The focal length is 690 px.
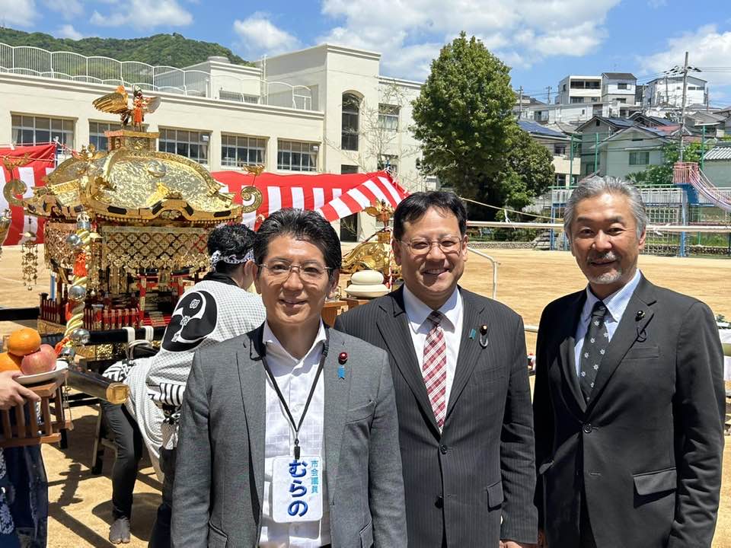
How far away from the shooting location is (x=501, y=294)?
54.9 feet

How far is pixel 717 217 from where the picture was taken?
3644cm

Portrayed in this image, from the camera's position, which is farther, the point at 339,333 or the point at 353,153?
the point at 353,153

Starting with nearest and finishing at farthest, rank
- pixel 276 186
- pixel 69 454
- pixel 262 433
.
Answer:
pixel 262 433 → pixel 69 454 → pixel 276 186

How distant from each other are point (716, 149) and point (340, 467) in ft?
154

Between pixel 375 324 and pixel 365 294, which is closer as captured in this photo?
pixel 375 324

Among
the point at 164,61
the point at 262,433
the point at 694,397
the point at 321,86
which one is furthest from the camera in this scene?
the point at 164,61

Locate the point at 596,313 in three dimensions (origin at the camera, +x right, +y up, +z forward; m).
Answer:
(0.78, -0.14, 2.35)

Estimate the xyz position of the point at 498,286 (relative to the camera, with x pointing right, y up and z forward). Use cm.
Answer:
(351, -33, 1833)

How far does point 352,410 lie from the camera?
187 centimetres

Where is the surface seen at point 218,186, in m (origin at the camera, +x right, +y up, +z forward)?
(-1.31, 0.78, 6.17)

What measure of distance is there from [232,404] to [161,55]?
79.8m

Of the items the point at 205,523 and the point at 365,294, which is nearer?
the point at 205,523

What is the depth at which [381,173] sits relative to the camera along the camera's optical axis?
10117 mm

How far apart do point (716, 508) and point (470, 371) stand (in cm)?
87

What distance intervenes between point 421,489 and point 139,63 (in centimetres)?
3134

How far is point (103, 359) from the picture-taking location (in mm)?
5281

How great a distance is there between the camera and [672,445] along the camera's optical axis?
221 cm

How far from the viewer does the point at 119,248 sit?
5742 millimetres

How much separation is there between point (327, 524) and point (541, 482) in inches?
35.3

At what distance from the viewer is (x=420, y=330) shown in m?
2.24

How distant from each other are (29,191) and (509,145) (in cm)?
3116

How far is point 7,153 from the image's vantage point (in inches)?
297
